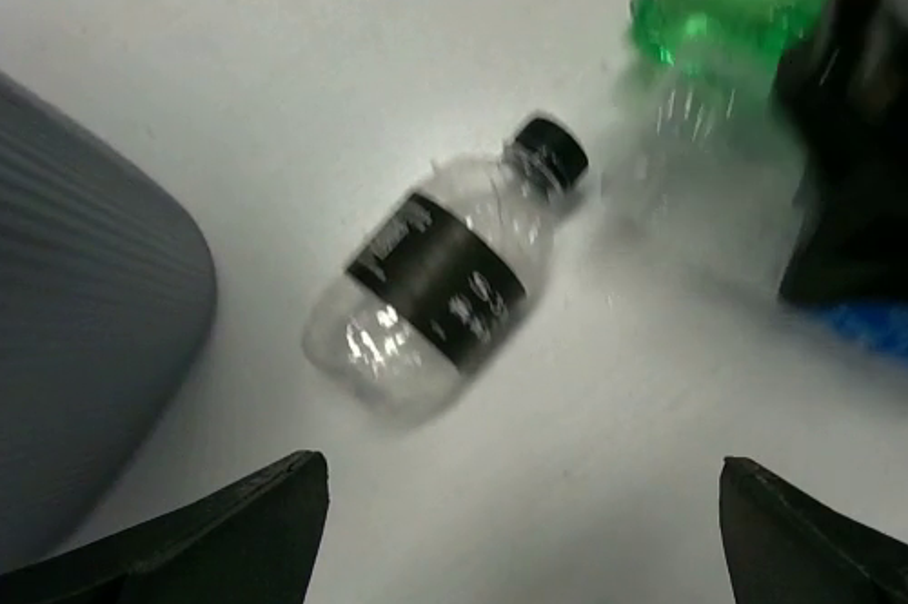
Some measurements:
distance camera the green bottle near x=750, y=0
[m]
0.269 m.
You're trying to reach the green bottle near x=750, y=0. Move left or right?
Right.
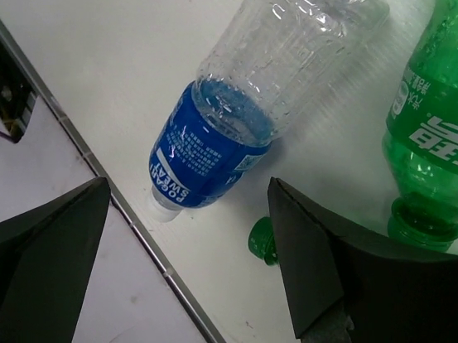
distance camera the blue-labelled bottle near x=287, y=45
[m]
0.179 m.
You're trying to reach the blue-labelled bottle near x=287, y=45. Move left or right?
Right.
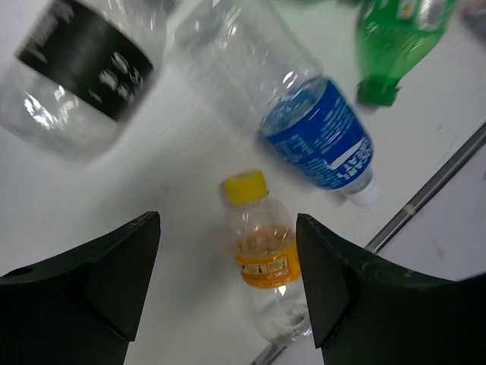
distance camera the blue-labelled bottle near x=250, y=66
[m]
0.242 m.
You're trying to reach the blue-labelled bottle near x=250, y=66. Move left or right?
Right.
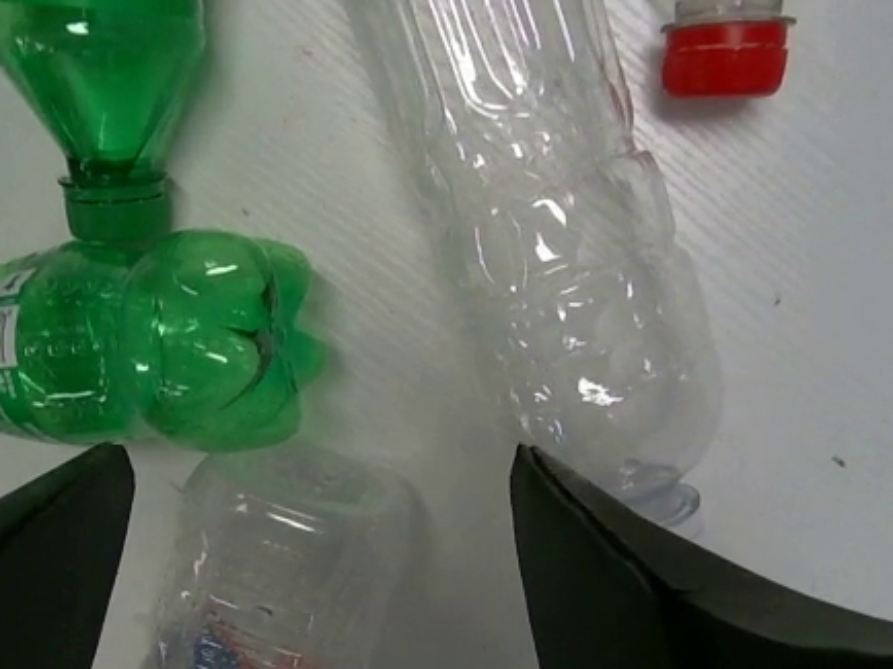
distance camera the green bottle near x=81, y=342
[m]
0.212 m.
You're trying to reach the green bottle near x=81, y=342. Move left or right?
Left.
